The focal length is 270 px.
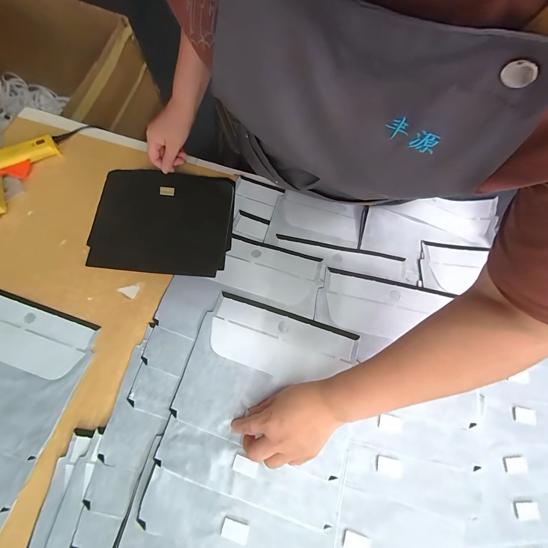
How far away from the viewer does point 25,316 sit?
16.90 inches

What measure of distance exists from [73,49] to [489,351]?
1.640m

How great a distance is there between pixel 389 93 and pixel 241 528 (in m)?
0.500

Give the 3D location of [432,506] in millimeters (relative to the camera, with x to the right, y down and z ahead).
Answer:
(208, 307, 391)

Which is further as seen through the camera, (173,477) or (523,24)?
(173,477)

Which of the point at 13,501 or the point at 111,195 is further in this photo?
the point at 111,195

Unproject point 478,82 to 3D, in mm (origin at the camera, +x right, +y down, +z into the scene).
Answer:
(112, -106, 151)

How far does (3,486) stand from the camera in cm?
36.9

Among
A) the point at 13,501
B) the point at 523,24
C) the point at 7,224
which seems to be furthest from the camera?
the point at 7,224

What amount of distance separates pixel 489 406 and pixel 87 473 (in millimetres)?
591

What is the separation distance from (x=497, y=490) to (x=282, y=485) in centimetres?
29.7

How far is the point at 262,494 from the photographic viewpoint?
1.233 feet

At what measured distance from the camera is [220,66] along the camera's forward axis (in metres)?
0.233

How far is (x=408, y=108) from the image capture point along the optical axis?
0.184 meters

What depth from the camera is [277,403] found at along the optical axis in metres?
0.349

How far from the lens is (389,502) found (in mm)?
388

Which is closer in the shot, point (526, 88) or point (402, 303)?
point (526, 88)

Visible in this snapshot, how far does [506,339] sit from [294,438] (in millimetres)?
240

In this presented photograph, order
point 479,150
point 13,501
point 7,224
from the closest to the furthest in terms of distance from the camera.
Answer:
point 479,150
point 13,501
point 7,224

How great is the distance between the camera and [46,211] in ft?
1.587

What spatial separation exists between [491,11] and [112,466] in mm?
579

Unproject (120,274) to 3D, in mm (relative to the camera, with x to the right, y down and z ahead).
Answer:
(-276, -2, 466)

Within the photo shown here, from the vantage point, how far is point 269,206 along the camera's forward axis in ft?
1.729
